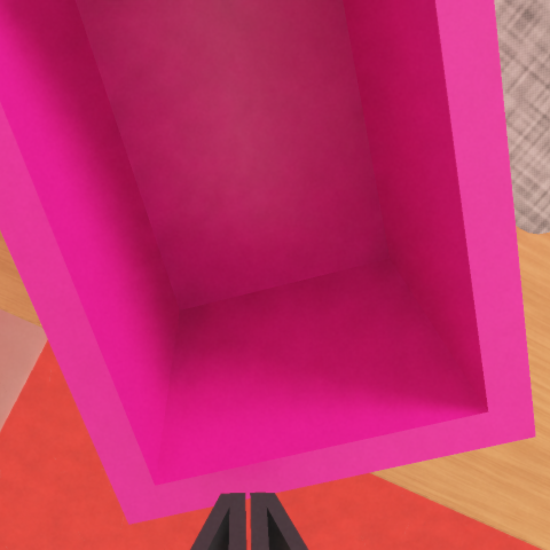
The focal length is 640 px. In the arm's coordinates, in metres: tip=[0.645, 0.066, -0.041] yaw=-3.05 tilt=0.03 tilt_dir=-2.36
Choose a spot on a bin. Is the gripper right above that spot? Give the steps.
Bin: pixel (252, 228)
Where the gripper would land: (246, 477)
Gap right in the image ≈ 0.005 m
Gap up in the image ≈ 0.023 m
Image right, in the arm's axes = (cos(yaw), sin(yaw)) = (cos(-3.05), sin(-3.05)) = (-0.996, -0.091)
Image up, in the arm's axes = (-sin(yaw), cos(yaw)) = (0.091, -0.996)
Move = gap right * image right + gap up * image up = 0.005 * (-0.996, -0.091) + 0.023 * (0.091, -0.996) = (-0.003, -0.023) m
New position = tip + move = (0.645, 0.066) + (-0.003, -0.023) = (0.642, 0.043) m
Length of the move = sqrt((-0.003)^2 + (-0.023)^2) = 0.023 m
Lined up (within 0.02 m)? 0.023 >= 0.02, so no
